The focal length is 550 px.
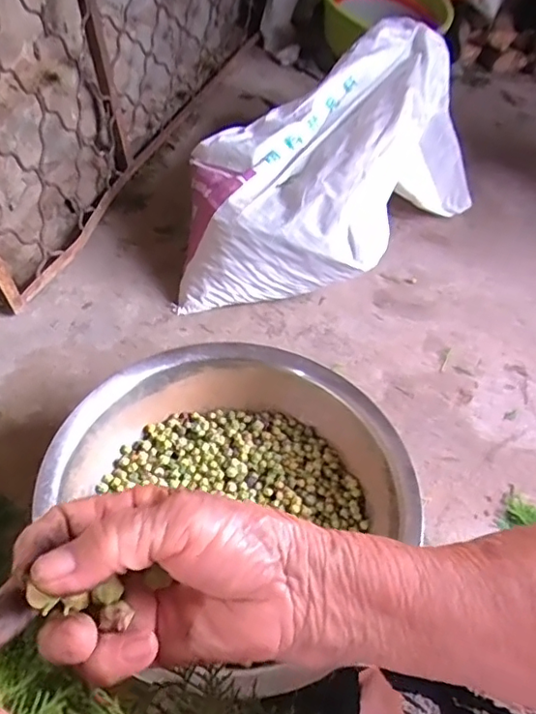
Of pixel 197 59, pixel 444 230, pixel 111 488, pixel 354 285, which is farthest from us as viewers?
pixel 197 59

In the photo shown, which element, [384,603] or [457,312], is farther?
[457,312]

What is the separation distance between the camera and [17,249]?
1.07 meters

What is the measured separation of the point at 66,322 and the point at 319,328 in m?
0.48

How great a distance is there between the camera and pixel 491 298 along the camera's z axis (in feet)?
3.86

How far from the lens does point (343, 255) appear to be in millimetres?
1002

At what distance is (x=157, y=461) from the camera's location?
2.585 feet

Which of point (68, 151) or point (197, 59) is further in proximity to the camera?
point (197, 59)

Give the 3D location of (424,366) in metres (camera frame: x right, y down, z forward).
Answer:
(0.290, 0.017, 1.022)

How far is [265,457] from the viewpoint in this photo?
80.8cm

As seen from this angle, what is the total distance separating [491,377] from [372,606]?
0.87m

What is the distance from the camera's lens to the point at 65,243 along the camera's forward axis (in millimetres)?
1155

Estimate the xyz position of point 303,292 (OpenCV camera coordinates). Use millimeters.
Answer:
(69, -126, 1082)

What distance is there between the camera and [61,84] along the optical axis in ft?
3.69

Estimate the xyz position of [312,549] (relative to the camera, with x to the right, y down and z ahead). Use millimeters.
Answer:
(19, 82, 234)

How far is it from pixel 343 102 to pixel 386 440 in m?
0.78

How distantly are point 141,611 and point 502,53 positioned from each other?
7.798 feet

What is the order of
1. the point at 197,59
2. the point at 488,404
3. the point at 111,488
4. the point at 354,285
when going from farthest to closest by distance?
the point at 197,59, the point at 354,285, the point at 488,404, the point at 111,488

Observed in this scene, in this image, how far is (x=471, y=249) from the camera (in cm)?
129.1

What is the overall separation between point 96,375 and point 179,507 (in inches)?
30.34

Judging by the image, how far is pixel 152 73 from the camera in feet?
4.61

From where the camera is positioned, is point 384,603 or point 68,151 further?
point 68,151

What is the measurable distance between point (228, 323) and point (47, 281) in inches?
13.84
